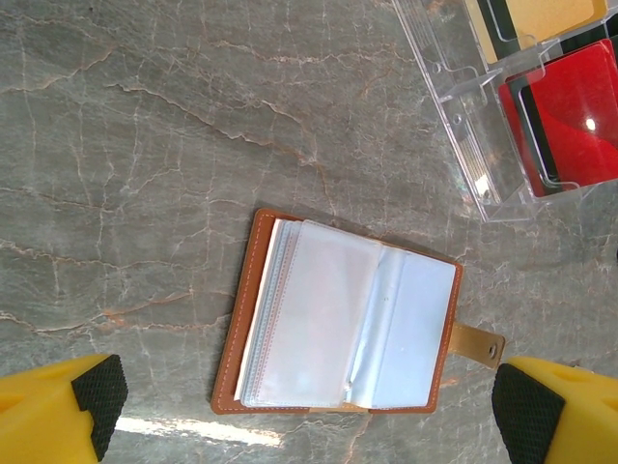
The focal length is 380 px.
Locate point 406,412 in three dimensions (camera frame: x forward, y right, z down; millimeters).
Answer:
(247, 67, 117)

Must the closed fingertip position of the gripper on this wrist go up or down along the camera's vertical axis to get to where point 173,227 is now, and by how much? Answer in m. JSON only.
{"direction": "up", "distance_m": 0.037}

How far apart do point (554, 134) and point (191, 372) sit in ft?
0.845

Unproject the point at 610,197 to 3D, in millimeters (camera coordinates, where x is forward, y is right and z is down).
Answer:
(373, 304, -35)

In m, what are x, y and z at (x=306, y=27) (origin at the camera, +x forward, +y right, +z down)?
(0.200, 0.001, -0.109)

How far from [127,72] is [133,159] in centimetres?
3.7

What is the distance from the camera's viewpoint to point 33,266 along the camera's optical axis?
15.0 centimetres

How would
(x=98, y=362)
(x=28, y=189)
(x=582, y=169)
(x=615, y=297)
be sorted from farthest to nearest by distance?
1. (x=615, y=297)
2. (x=582, y=169)
3. (x=28, y=189)
4. (x=98, y=362)

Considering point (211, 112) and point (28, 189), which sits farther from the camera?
point (211, 112)

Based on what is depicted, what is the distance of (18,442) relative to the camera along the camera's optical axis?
62 mm

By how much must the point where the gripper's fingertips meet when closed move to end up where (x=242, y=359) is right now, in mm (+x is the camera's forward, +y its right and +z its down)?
(96, -32, 28)

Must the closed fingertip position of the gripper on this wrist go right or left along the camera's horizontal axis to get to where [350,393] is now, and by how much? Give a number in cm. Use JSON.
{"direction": "right", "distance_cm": 2.6}

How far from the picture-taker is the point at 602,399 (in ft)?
0.224

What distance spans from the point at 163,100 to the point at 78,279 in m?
0.086

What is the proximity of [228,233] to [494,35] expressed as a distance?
195mm

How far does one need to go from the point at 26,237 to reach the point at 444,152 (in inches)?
9.38

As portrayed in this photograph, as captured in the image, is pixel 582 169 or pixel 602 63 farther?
pixel 582 169

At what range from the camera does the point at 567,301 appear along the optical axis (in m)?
0.347

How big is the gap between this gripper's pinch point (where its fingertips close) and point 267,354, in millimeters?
103

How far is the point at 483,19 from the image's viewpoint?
0.733 feet

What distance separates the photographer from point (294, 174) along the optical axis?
0.203m

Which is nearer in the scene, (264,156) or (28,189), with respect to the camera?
(28,189)

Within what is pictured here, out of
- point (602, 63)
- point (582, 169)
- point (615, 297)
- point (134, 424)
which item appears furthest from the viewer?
point (615, 297)

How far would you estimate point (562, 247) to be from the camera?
33.7 centimetres

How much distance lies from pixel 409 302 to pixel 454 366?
0.264 feet

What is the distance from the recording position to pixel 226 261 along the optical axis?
18.8 cm

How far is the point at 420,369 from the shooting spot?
9.74 inches
